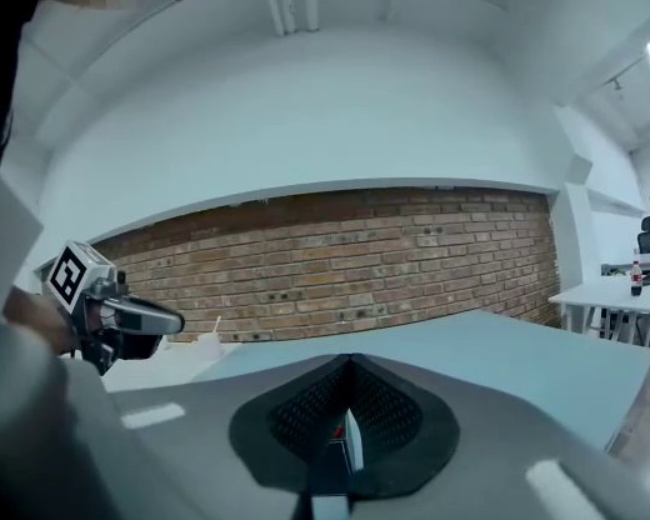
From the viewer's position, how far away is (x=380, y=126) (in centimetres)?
73.7

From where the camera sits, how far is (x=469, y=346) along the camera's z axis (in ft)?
1.432

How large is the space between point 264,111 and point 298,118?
7.22 inches

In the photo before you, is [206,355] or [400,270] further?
[400,270]

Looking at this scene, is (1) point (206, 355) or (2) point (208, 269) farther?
(2) point (208, 269)

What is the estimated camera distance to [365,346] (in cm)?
62.1

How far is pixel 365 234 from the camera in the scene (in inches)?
32.79

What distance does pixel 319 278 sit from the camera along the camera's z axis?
2.729 ft

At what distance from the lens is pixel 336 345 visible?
67.8cm

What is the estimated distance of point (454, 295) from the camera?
30.46 inches

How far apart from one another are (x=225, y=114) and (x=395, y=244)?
1.083 meters

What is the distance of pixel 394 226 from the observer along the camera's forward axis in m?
0.826

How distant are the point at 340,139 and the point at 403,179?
324 millimetres

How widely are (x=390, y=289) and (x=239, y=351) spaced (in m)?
0.700

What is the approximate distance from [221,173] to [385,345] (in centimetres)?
97.7

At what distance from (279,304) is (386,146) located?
0.847 m

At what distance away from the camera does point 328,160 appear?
73.8 centimetres

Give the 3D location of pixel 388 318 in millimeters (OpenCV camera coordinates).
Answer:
(280, 263, 793)

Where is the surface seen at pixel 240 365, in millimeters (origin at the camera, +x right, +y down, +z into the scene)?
(-294, 354, 575)

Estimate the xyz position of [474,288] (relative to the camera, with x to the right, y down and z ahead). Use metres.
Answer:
(0.745, 0.141, 0.767)
